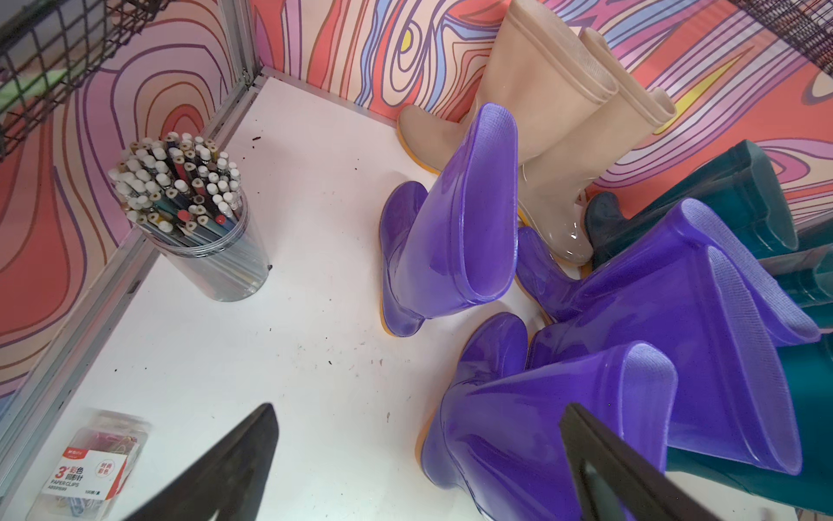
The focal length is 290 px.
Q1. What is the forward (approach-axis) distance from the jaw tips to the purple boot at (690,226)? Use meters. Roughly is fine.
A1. 0.21m.

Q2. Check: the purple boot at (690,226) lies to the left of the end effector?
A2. No.

